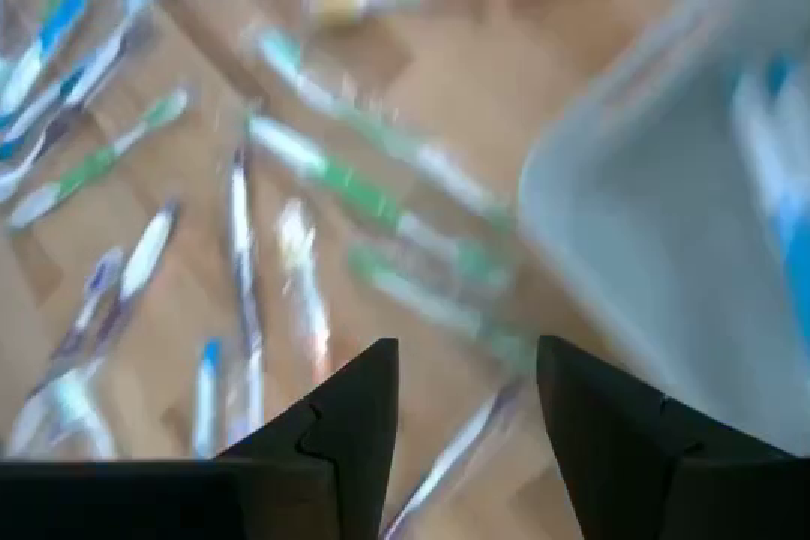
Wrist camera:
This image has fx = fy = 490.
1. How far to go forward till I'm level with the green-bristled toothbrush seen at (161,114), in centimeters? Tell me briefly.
22.8 centimeters forward.
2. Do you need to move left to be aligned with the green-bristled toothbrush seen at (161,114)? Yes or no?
Yes.
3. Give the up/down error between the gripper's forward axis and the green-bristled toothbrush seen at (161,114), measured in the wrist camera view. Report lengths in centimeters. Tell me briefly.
Around 4.0 centimeters up, I think.
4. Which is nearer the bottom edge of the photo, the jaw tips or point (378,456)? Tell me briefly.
Point (378,456) is nearer the bottom of the photo than the jaw tips.
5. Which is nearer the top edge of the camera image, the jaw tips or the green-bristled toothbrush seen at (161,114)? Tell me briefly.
The green-bristled toothbrush seen at (161,114) is nearer the top of the camera image than the jaw tips.
